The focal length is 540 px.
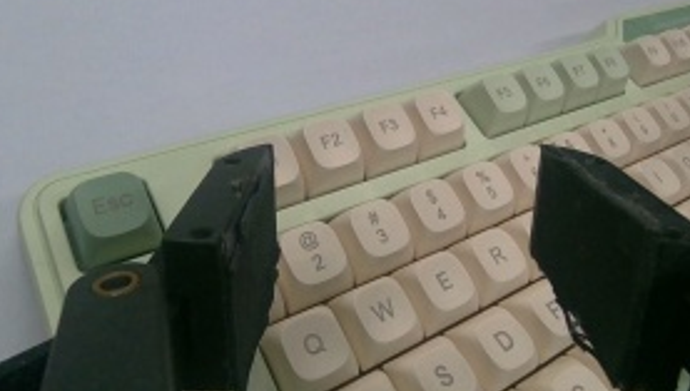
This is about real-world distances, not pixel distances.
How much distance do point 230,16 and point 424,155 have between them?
118 mm

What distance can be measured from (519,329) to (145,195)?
9.4 centimetres

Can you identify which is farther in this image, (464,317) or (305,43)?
(305,43)

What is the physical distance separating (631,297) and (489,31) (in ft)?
0.720

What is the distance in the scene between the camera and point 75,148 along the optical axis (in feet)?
0.566

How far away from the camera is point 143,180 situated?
124 mm

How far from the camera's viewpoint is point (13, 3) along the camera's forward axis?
0.669ft

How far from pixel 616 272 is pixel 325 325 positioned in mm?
64

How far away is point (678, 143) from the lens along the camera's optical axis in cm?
19.7

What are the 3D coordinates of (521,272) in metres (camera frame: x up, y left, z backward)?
(-0.020, -0.047, -0.143)

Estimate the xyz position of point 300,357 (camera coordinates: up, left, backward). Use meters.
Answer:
(-0.034, 0.009, -0.115)

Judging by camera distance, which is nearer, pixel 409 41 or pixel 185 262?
pixel 185 262

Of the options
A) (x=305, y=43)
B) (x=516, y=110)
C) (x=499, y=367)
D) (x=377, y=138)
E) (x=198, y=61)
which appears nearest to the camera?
(x=499, y=367)

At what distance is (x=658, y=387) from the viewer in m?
0.073

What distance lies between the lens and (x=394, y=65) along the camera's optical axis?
0.233 m

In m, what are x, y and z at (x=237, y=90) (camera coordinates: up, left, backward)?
(0.040, 0.040, -0.203)

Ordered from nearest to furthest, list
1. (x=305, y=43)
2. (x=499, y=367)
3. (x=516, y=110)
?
(x=499, y=367)
(x=516, y=110)
(x=305, y=43)

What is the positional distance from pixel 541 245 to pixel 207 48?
0.529 feet

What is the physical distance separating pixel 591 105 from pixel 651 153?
0.087 ft

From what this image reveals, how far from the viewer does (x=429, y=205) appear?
0.143 meters

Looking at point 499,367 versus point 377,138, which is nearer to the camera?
point 499,367

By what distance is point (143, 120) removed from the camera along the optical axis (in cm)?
18.5

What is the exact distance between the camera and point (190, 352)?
0.237ft
